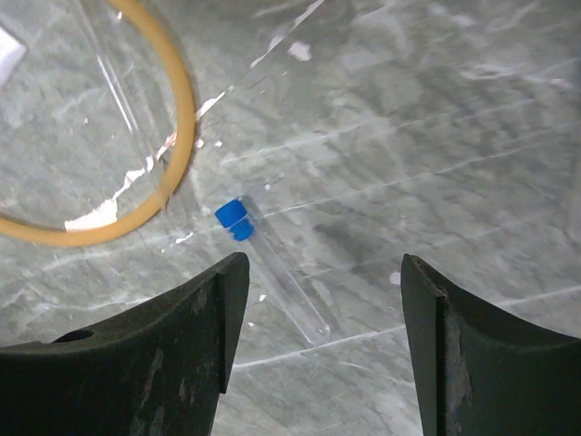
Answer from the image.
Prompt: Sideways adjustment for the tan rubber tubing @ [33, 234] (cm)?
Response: 14.7 left

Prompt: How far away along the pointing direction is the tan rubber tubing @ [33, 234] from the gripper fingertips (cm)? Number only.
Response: 3.6

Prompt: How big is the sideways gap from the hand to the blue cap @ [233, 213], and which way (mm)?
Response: 43 left

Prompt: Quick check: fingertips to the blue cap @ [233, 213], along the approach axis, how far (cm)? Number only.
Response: 3.4

